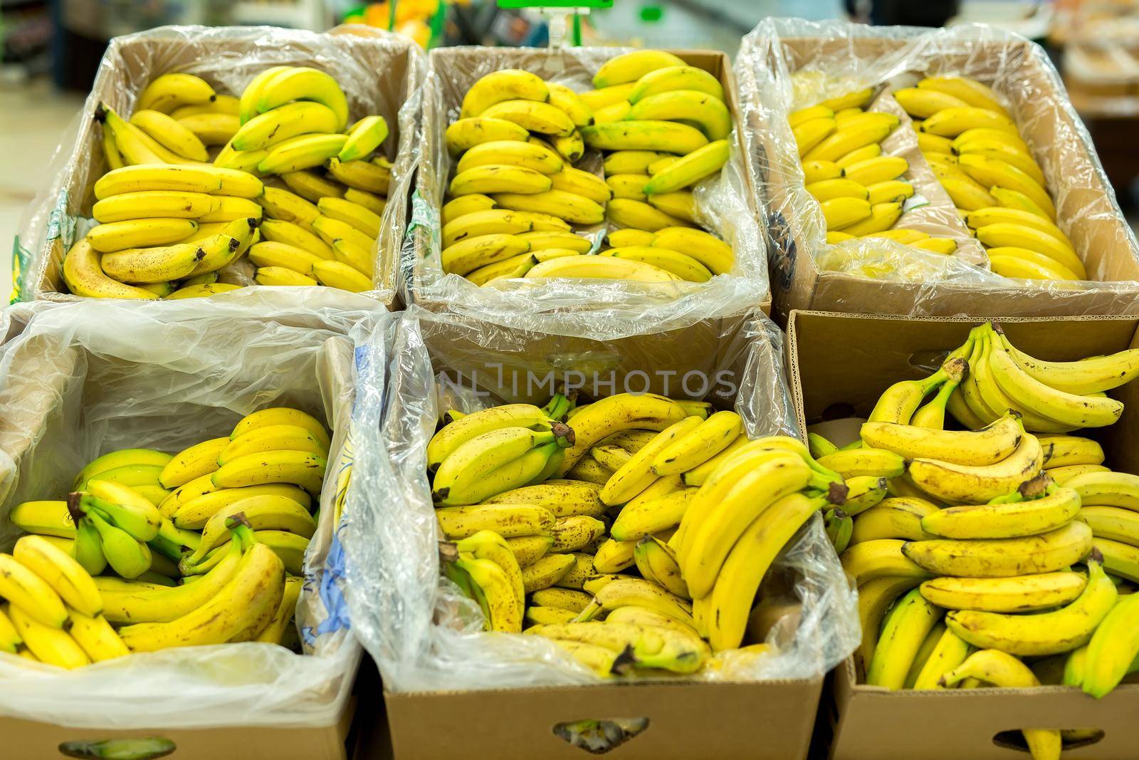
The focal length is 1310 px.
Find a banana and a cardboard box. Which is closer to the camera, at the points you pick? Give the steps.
Banana: pixel (1002, 553), depth ~ 108.6 cm
Cardboard box: pixel (229, 74), depth ~ 167.0 cm
Compare the depths: 108.6 < 167.0
Answer: banana
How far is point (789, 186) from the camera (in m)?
1.485
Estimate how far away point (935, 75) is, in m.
1.758
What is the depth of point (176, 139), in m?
1.561
